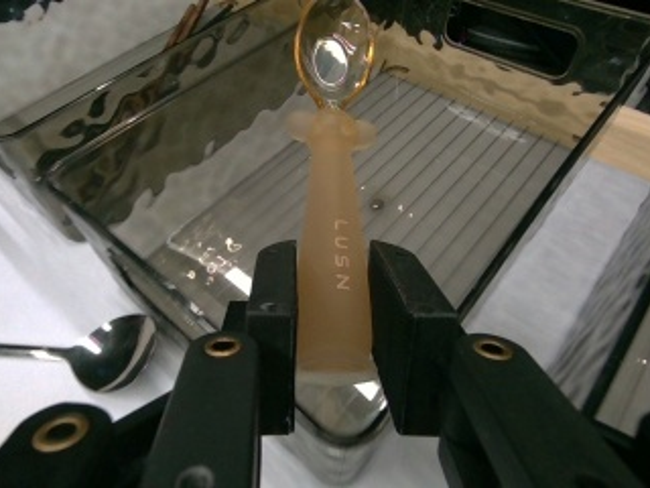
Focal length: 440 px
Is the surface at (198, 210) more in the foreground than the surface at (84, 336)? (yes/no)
No
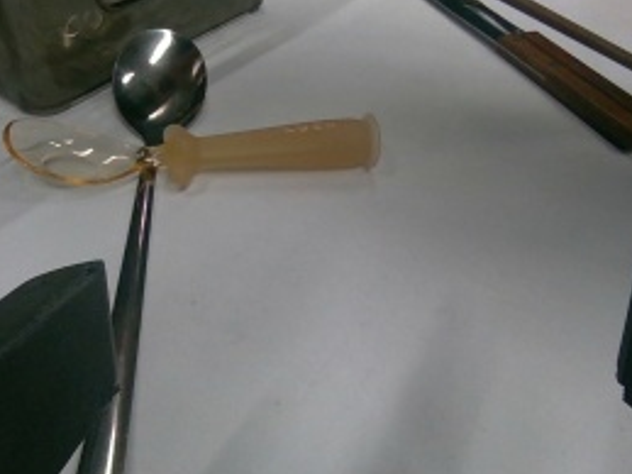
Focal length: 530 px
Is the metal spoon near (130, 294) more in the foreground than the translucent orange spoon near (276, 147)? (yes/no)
Yes
